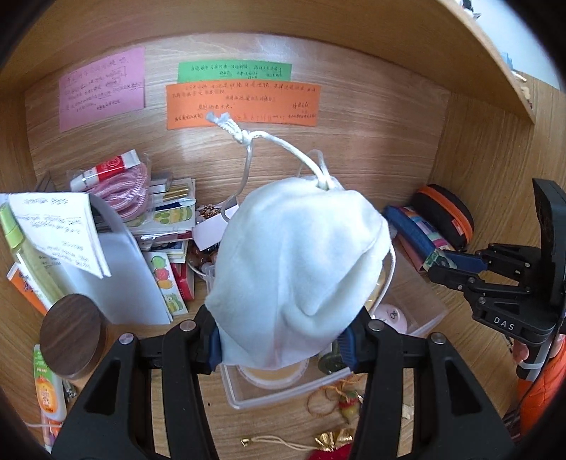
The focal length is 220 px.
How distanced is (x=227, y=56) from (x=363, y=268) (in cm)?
27.3

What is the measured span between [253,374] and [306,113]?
318 mm

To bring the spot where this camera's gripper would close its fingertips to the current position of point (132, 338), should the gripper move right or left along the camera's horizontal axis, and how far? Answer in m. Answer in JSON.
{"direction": "left", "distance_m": 0.058}

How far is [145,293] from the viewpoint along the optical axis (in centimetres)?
21.0

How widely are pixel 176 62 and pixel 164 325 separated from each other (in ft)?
1.100

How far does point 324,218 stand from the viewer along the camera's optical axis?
7.0cm

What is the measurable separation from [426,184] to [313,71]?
373 millimetres

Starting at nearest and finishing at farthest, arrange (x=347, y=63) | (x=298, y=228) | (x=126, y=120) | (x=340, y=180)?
(x=298, y=228) < (x=126, y=120) < (x=347, y=63) < (x=340, y=180)

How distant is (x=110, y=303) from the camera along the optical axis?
0.201m

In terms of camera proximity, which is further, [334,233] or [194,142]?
[194,142]

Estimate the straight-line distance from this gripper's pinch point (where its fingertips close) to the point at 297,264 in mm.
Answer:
65

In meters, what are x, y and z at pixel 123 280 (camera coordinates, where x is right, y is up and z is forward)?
(-0.179, -0.058, 0.191)

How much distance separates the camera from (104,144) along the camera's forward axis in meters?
0.203

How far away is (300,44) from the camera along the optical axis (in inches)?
8.18

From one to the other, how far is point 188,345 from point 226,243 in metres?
0.042

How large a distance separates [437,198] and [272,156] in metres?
0.327

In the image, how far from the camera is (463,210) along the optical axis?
12.05 inches

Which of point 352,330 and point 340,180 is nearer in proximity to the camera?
point 352,330

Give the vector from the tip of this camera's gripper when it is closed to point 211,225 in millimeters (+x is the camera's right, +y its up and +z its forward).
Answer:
(-86, 39, 123)

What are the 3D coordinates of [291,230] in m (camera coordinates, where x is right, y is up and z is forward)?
(0.003, -0.001, 0.069)

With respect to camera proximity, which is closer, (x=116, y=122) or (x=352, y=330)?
(x=352, y=330)

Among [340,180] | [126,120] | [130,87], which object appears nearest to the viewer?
[130,87]

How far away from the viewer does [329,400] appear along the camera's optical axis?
0.182 meters

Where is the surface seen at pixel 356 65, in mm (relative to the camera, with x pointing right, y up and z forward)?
(109, 242, 242)

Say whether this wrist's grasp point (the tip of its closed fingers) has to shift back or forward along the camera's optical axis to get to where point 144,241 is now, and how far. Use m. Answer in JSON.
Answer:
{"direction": "forward", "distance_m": 0.057}

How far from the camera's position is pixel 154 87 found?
0.190 metres

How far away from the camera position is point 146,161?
20.8cm
